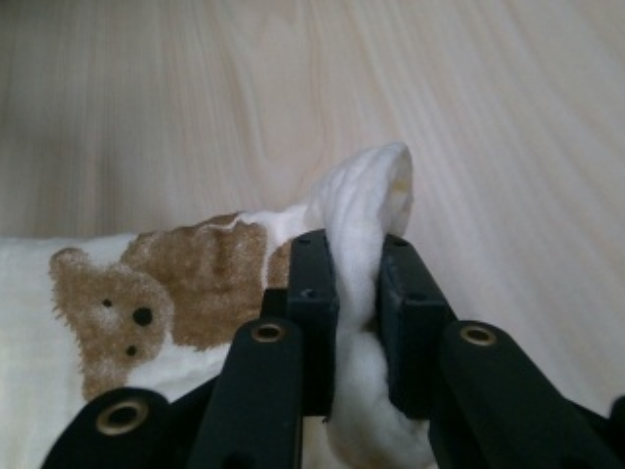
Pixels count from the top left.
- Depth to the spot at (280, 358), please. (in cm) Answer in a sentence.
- The distance between the lens and the spot at (280, 358) is 6.2 cm.
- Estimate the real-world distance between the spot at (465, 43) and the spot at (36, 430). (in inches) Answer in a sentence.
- From the spot at (465, 43) to the spot at (36, 430) it is 9.0 in.
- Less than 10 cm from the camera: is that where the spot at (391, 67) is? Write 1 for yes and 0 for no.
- 0
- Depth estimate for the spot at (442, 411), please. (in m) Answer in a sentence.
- The estimated depth of the spot at (442, 411) from the camera is 0.069 m.
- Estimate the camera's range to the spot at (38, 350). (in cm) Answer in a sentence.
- The camera is separated from the spot at (38, 350) by 9.3 cm.
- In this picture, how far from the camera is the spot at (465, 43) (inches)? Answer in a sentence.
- Measured from the camera, the spot at (465, 43) is 8.4 in away.
